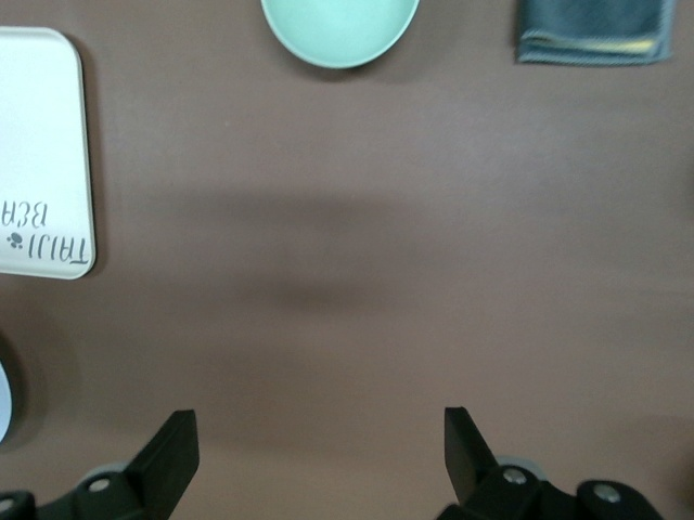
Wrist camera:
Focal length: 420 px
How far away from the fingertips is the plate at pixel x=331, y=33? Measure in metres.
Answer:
0.350
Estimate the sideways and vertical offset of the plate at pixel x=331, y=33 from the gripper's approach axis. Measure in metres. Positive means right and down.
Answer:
(-0.004, -0.244)
